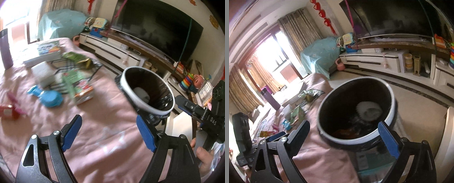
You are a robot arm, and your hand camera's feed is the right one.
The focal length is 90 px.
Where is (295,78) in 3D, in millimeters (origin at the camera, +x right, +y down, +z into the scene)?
(-2092, -814, 3322)

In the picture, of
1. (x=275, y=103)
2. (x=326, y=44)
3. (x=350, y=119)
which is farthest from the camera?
(x=326, y=44)

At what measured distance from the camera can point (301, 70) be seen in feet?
7.62

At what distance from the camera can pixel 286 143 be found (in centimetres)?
6.0

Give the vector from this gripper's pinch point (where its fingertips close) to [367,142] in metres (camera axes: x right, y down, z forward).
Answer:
(0.042, 0.047, 0.008)

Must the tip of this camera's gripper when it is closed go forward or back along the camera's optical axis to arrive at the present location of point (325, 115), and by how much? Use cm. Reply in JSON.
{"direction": "forward", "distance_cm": 11.8}

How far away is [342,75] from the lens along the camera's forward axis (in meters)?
1.53

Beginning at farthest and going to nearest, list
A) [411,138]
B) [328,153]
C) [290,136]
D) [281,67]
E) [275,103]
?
[281,67]
[275,103]
[411,138]
[328,153]
[290,136]

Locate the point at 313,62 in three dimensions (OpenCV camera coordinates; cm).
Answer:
(-60.6, -67.4, 156.3)

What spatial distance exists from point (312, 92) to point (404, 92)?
0.83 metres

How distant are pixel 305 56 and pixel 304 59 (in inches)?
5.02

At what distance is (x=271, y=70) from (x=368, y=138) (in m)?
4.23

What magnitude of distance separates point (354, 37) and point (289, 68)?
3.10 meters

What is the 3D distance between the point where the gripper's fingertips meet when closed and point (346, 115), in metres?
0.18

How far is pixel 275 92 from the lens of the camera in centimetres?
300.4

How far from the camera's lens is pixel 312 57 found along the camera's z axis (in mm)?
1581

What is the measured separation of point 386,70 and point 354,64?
611 millimetres

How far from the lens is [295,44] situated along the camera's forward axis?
71.68 inches

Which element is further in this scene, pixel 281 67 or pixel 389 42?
pixel 281 67

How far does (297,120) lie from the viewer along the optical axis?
0.25 metres

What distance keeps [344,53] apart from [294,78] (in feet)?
9.29

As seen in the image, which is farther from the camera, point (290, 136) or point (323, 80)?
point (323, 80)

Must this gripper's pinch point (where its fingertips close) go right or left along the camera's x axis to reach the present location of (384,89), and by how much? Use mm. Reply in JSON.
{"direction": "right", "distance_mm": 107}

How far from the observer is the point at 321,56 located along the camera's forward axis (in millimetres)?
1526

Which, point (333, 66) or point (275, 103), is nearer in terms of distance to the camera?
point (275, 103)

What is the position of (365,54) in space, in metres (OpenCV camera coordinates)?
(0.291, -0.547, 1.024)

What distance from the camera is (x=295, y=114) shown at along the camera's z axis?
0.948 ft
